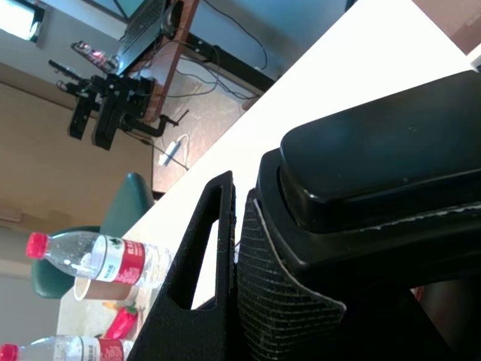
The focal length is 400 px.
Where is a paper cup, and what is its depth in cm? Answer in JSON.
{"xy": [117, 293], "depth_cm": 68.2}
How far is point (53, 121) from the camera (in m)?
2.671
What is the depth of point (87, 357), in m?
0.519
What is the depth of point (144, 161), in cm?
299.6
